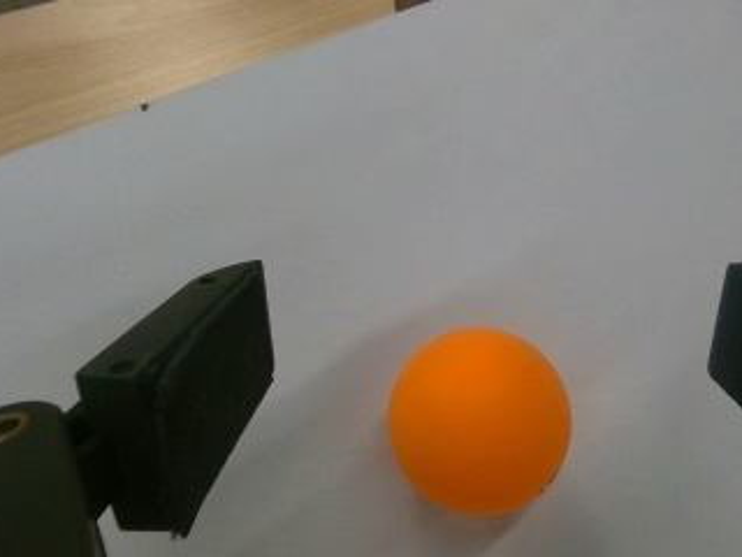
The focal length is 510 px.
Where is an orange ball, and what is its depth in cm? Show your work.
Pixel: (481, 411)
Edges: (481, 328), (481, 514)
Span in pixels = 514 - 328 = 186 px
True span: about 3.8 cm
Distance from the camera = focal length * true span / span in pixels = 510 * 3.8 / 186 = 10.4 cm
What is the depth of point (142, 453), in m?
0.062
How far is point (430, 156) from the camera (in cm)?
17.6
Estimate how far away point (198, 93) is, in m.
0.176
